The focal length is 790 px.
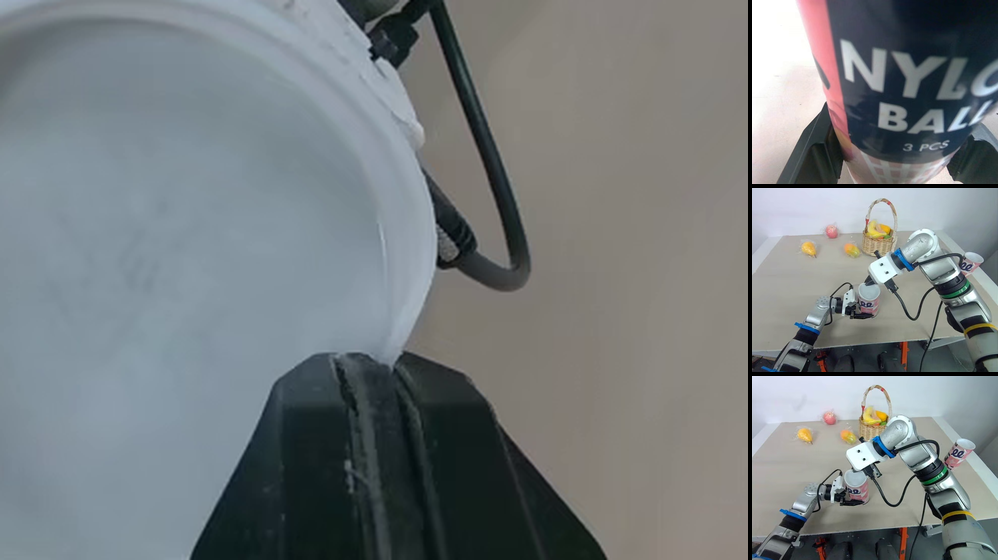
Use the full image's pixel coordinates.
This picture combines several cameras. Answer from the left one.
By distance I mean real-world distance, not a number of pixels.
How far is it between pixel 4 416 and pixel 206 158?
41 mm

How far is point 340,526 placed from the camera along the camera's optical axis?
0.06 m

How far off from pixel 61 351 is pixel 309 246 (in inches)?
1.39

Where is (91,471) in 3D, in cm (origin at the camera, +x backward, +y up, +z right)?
(-9.7, -2.5, -3.6)

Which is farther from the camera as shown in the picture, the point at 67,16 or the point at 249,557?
the point at 67,16

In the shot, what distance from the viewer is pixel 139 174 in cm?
9.9

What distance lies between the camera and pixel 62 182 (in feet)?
0.31

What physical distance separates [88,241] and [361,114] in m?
0.04

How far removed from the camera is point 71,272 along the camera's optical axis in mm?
98

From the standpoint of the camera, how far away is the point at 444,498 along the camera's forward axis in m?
0.06

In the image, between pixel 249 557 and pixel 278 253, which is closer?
pixel 249 557

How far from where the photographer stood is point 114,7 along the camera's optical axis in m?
0.09

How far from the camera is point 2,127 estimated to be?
0.290 feet

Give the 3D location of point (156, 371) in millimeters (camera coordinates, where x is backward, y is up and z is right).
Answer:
(-103, -12, -29)

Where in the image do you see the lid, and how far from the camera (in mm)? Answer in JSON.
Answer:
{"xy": [115, 267], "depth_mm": 101}

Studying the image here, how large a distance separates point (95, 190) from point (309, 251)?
0.094 ft

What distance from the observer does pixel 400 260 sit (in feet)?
0.34

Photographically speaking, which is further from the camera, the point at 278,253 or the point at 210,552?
the point at 278,253
